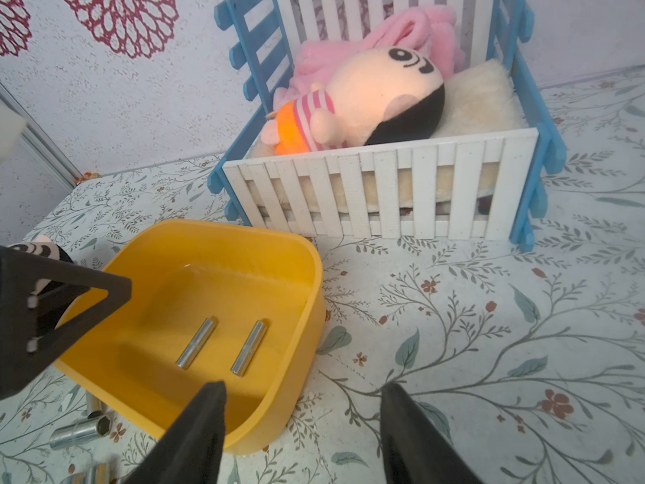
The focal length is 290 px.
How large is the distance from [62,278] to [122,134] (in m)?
0.59

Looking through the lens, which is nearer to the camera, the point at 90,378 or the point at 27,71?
the point at 90,378

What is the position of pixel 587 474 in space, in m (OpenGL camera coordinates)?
(0.146, -0.121, -0.178)

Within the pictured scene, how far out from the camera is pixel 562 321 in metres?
0.23

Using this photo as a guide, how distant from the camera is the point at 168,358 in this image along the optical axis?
283mm

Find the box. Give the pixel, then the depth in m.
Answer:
[293, 340], 0.194 m

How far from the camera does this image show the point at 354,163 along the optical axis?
0.856 ft

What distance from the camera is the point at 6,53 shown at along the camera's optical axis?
515 millimetres

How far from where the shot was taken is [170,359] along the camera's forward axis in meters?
0.28

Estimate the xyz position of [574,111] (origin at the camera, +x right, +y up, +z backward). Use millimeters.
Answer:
(307, 150, -380)

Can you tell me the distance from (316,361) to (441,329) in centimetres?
10.5

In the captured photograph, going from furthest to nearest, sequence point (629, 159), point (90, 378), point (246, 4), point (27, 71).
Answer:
1. point (27, 71)
2. point (246, 4)
3. point (629, 159)
4. point (90, 378)

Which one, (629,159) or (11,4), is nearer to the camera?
(629,159)

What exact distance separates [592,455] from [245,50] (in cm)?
44.0

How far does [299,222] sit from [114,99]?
1.734 feet

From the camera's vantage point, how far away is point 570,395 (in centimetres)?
20.1

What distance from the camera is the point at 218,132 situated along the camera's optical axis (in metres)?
0.59

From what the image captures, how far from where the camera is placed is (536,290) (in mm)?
249
